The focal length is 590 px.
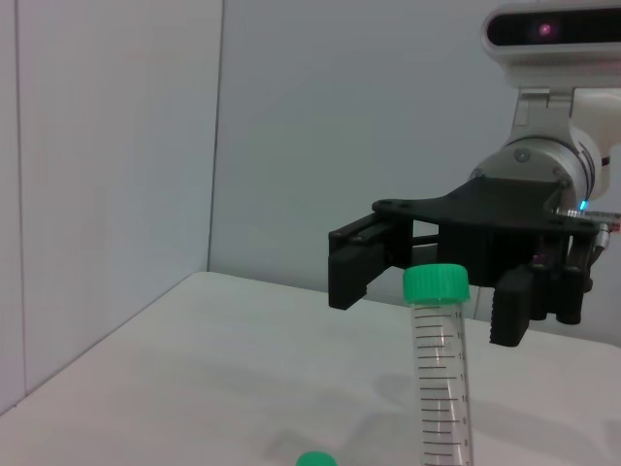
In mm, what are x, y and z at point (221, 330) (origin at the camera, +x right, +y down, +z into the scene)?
(-94, 108, 675)

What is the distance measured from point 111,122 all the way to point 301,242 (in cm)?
33.9

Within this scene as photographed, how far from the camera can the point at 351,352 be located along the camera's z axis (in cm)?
66.1

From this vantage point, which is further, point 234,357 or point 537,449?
point 234,357

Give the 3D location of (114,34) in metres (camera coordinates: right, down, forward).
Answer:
(-0.172, -0.183, 0.541)

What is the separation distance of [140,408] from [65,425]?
2.39 inches

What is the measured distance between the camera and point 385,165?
771mm

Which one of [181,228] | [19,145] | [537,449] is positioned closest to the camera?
[19,145]

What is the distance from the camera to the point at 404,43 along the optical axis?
0.726 meters

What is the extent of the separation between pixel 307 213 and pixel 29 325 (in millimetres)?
404

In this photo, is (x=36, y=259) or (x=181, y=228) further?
(x=181, y=228)

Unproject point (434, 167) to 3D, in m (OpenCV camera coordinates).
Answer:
(0.166, -0.088, 0.758)

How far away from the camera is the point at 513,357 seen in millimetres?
694

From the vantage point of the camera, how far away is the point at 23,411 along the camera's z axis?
1.603 ft

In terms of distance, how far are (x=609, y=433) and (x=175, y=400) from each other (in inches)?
15.89

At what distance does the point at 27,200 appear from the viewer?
469 millimetres

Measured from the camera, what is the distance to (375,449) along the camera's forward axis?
49.5 centimetres

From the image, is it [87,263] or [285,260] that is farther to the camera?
[285,260]

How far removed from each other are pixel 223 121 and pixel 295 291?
0.252 metres

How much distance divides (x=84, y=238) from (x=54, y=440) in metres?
0.183

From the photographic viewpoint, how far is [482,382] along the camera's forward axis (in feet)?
2.057

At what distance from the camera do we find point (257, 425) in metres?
0.510

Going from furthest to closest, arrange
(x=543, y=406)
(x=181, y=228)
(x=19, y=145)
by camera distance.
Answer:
(x=181, y=228) > (x=543, y=406) > (x=19, y=145)
